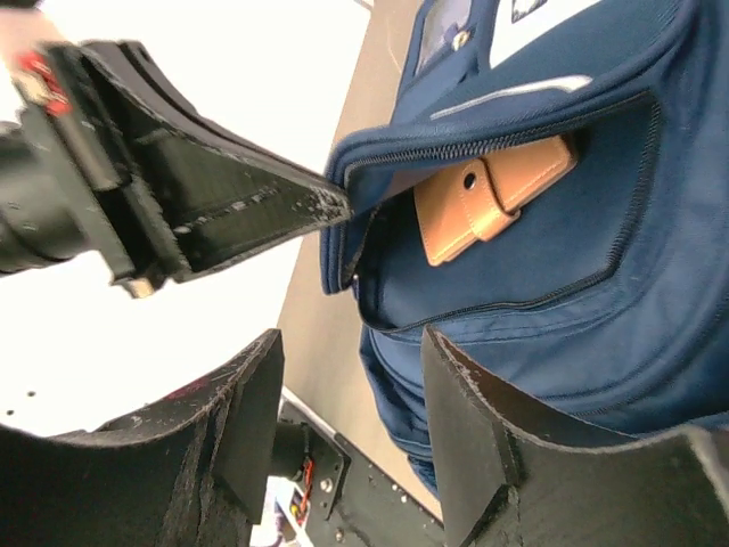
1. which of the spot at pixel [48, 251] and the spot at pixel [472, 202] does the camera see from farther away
The spot at pixel [472, 202]
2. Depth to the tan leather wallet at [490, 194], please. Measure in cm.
24.3cm
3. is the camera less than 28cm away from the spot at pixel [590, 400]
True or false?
True
